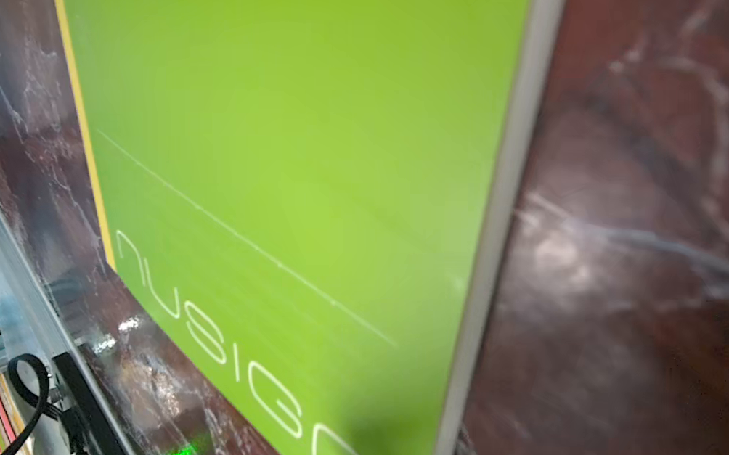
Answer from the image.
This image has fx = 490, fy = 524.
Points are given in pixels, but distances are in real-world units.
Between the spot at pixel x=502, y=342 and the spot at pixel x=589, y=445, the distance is 1.7 centimeters.
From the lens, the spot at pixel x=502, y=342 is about 7.4 centimeters away.
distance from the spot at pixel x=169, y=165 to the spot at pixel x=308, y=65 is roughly 6.4 centimeters
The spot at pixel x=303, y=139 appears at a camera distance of 8.7 centimeters.
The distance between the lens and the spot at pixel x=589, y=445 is 6.8 centimeters.
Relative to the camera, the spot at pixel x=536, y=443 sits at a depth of 7.4 centimeters.
